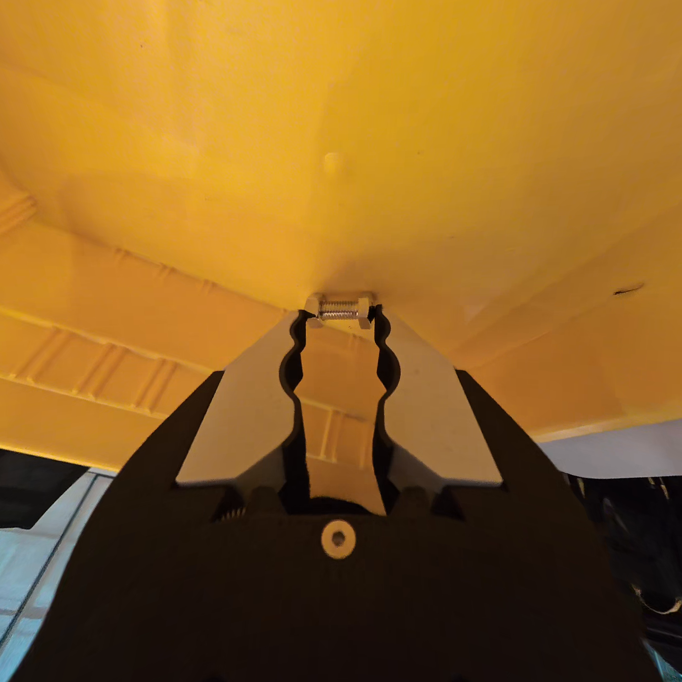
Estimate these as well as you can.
range the small silver bolt at (339, 310) to the yellow bin at (332, 147):
7 centimetres
greater camera distance (the surface at (139, 304), the yellow bin at (332, 147)):
the surface at (139, 304)
the surface at (468, 456)–the surface at (139, 304) distance:
16 centimetres
the surface at (654, 520) depth estimate:
103 centimetres
